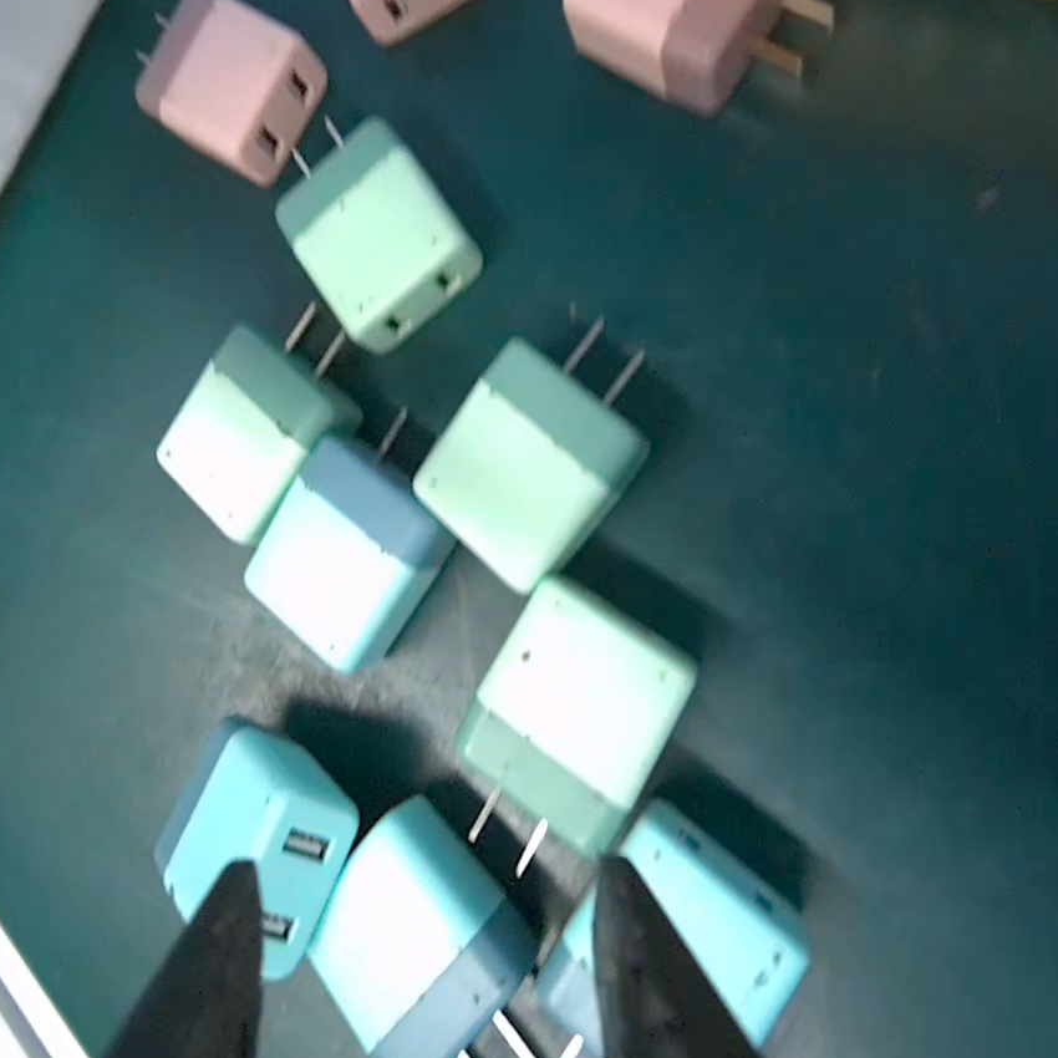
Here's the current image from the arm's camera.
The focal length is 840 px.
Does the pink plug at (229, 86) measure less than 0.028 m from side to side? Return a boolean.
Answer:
False
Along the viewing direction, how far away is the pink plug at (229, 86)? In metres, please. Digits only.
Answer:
0.253
